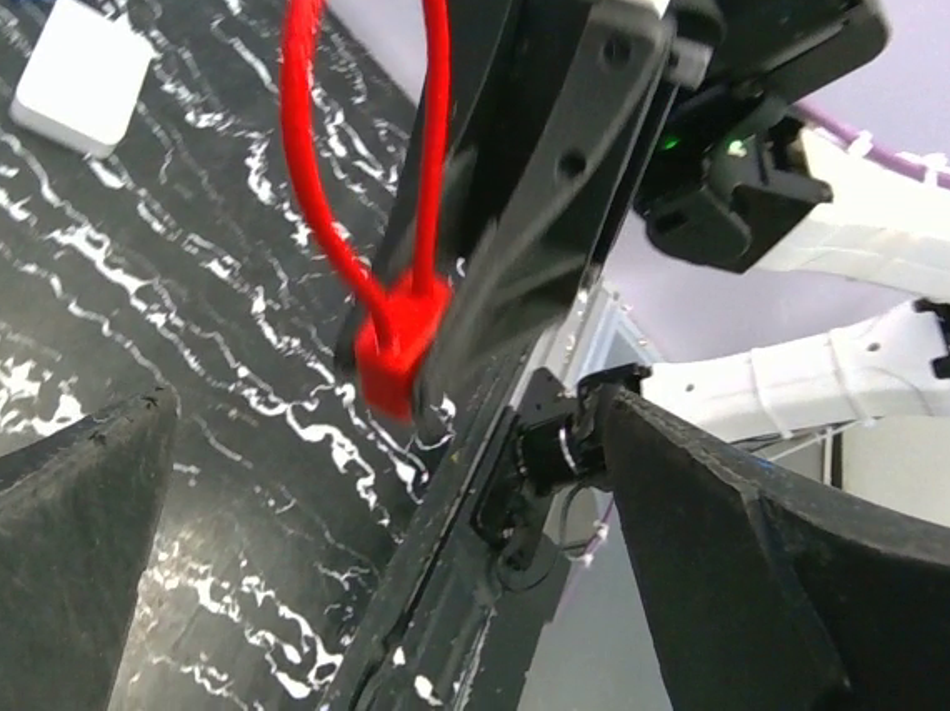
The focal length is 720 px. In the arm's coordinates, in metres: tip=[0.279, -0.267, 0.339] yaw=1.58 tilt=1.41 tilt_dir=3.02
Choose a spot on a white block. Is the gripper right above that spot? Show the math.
White block: pixel (85, 75)
Spot straight below the gripper: (2, 577)
Offset right in the picture ≈ -0.030 m, ignoring height (the point only appears right of the landing spot because of the viewpoint)
Offset up in the picture ≈ 0.323 m
Picture right, in the arm's axes = (cos(yaw), sin(yaw)) = (cos(1.58), sin(1.58)) = (-0.009, 1.000)
Picture up, in the arm's axes = (-sin(yaw), cos(yaw)) = (-1.000, -0.009)
Move = offset right * picture right + offset up * picture up = -0.030 * (-0.009, 1.000) + 0.323 * (-1.000, -0.009) = (-0.323, -0.033) m
Target = tip + move = (0.279, -0.267) + (-0.323, -0.033) = (-0.044, -0.300) m
Distance to move = sqrt((-0.323)^2 + (-0.033)^2) = 0.325 m
Lined up (within 0.02 m)? 0.325 >= 0.02, so no
